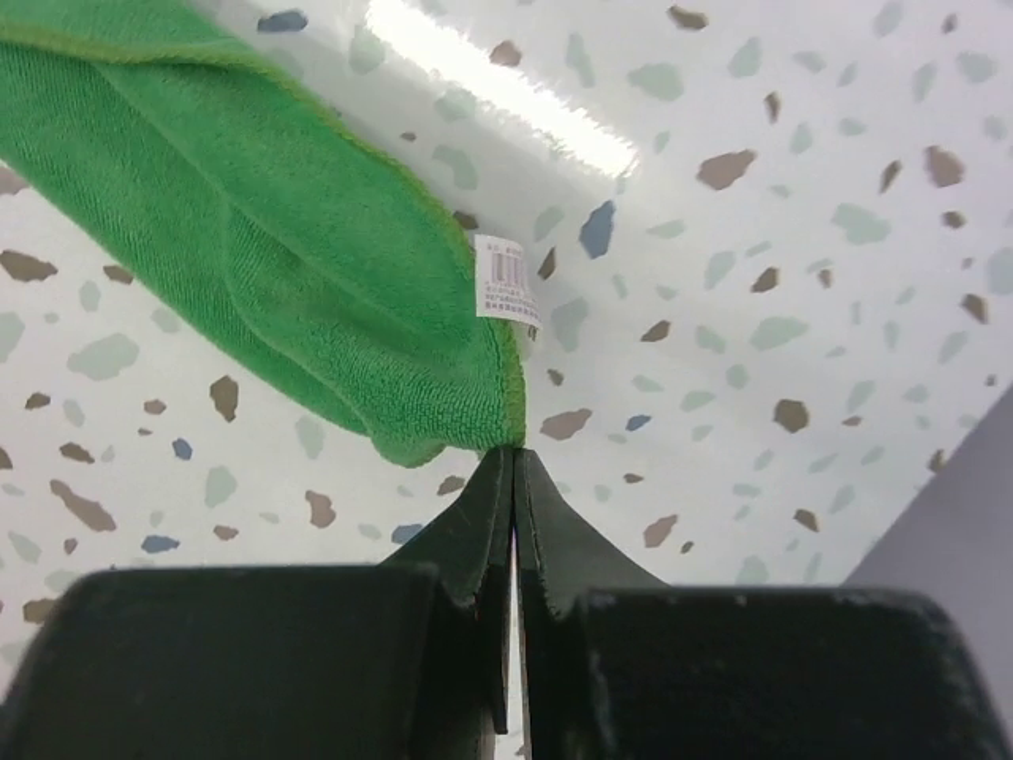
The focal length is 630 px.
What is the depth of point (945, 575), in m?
0.307
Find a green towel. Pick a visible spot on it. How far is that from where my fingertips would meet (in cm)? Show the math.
Where the fingertips would meet: pixel (513, 464), depth ≈ 14.9 cm
Green towel: pixel (290, 238), depth ≈ 20.8 cm
Ahead = object depth - fingertip depth = 20.8 - 14.9 = 5.9 cm
Right of the fingertips ≈ -7.5 cm
Down from the fingertips ≈ -6.9 cm
Distance = sqrt(ahead^2 + right^2 + down^2) = sqrt(5.9^2 + (-7.5)^2 + (-6.9)^2) = 11.8 cm
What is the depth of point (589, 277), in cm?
24.7
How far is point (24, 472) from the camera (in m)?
0.254
